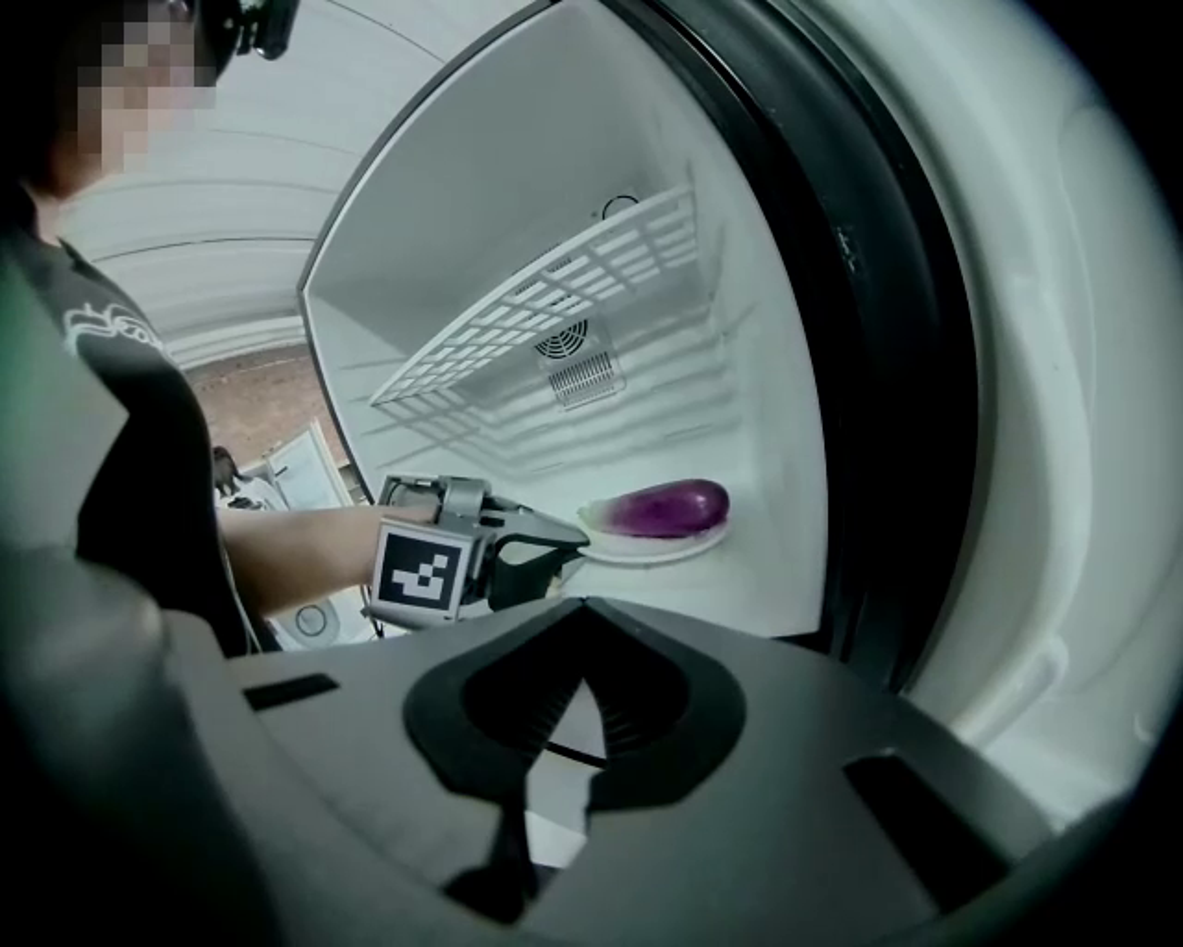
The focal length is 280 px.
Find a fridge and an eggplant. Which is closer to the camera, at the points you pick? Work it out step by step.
Fridge: at (577, 215), depth ≈ 26.6 cm
Eggplant: at (684, 507), depth ≈ 23.9 cm
Comparison: 23.9 < 26.6
Answer: eggplant
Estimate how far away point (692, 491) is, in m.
0.241
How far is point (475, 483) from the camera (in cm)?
20.8
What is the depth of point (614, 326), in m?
0.312
